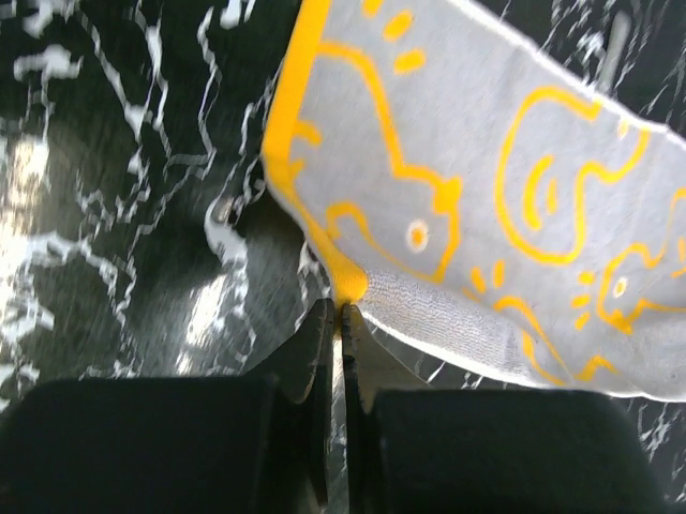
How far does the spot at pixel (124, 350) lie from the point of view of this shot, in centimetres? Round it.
20 centimetres or so.

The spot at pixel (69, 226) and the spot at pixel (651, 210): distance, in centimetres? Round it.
43 centimetres

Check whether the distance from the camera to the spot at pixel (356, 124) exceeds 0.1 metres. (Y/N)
Y

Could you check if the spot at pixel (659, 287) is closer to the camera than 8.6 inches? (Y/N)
N

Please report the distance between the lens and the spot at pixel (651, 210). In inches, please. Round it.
Somewhere near 14 inches.

